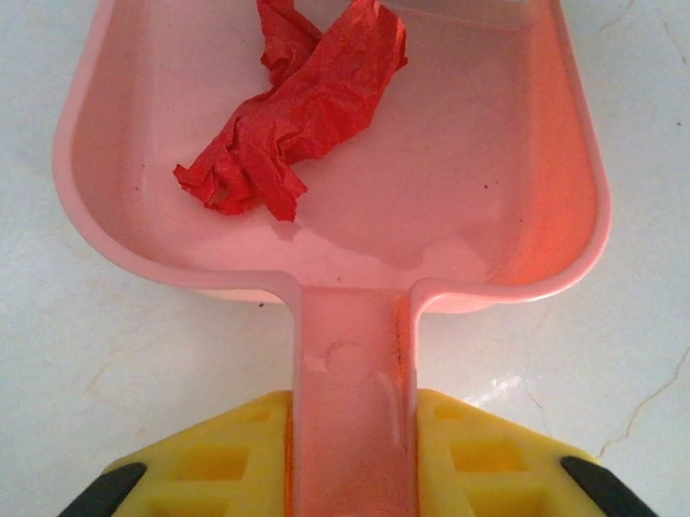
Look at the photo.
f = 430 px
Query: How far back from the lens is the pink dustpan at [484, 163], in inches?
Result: Somewhere near 5.8 in.
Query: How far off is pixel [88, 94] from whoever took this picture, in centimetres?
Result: Maybe 10.3 cm.
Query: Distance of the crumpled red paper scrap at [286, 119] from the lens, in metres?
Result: It's 0.122 m away.
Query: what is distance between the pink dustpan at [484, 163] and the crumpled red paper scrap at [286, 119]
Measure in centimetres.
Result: 7.0 cm or so.
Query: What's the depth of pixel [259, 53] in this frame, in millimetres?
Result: Its depth is about 141 mm.
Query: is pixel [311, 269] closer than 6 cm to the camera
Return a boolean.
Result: False
